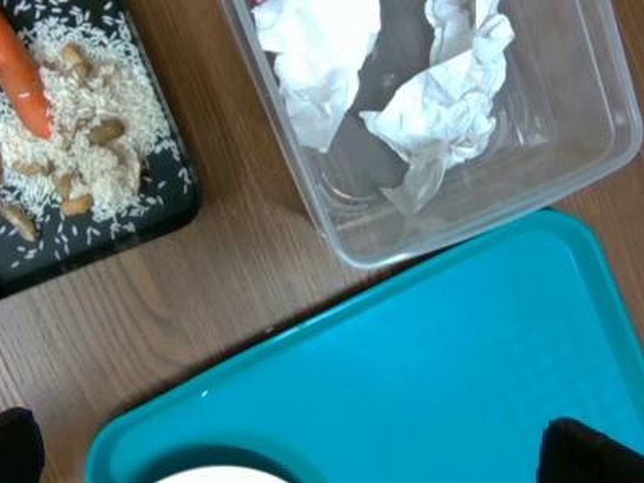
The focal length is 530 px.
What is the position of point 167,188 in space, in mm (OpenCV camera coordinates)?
(-107, -37, 358)

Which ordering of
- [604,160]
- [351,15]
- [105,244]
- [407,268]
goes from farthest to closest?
[407,268]
[105,244]
[351,15]
[604,160]

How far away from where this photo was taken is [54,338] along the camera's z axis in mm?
358

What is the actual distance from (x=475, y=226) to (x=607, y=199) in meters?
0.18

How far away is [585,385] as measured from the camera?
423mm

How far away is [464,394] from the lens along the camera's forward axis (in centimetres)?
40.9

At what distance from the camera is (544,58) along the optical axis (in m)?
0.34

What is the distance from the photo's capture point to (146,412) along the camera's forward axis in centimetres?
36.3

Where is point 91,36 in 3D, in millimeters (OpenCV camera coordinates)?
(-152, -134, 338)

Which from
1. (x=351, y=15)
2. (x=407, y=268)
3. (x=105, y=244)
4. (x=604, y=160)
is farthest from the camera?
(x=407, y=268)

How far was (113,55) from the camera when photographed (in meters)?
0.34

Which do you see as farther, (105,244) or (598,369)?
(598,369)

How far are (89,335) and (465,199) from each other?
281 mm

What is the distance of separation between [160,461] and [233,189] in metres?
0.21

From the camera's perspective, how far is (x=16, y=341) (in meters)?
0.35

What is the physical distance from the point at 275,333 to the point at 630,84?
0.27 metres

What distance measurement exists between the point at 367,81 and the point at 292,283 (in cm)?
15.1

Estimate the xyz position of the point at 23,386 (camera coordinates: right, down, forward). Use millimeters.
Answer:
(-212, 103, 357)

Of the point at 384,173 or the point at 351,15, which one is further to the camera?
the point at 384,173

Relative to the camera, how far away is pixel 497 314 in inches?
16.00

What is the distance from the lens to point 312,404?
39.0cm

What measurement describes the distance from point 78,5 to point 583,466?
0.38 m

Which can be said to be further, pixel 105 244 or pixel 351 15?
pixel 105 244
